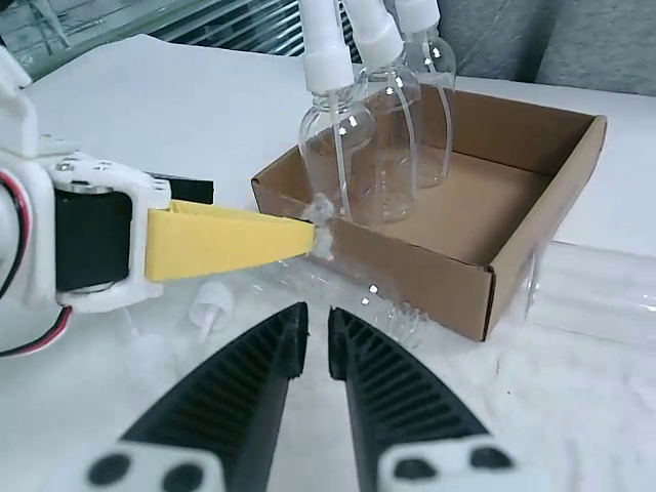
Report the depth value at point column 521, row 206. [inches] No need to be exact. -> 12 in
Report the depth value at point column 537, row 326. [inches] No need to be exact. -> 10 in
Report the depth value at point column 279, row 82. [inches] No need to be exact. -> 20 in
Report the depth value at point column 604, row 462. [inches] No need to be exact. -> 8 in
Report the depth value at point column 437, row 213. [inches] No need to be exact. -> 12 in
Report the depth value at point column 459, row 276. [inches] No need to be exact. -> 8 in
